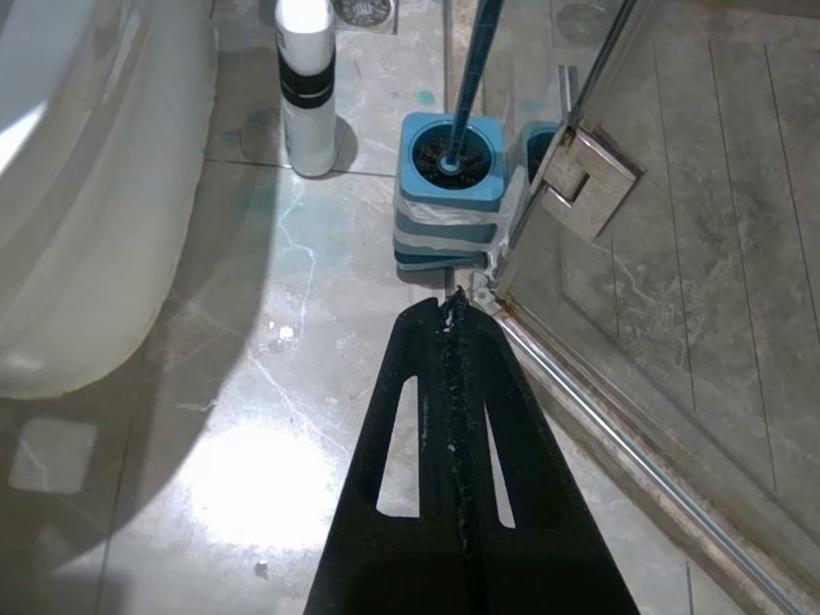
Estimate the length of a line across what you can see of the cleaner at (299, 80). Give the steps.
Actual size ≈ 5.7 cm
Endpoints: (279, 81), (336, 79)
Size in the image = √((336 - 279)² + (81 - 79)²) = 57 px
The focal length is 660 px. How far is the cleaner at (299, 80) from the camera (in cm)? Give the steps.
Depth = focal length × actual size / size in the image = 660 × 5.7 / 57 = 66.0 cm
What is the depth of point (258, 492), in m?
0.687
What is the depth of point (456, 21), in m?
0.859
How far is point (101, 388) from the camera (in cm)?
72.1
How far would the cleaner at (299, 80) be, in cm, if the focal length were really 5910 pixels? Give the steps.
Depth = focal length × actual size / size in the image = 5910 × 5.7 / 57 = 591.0 cm
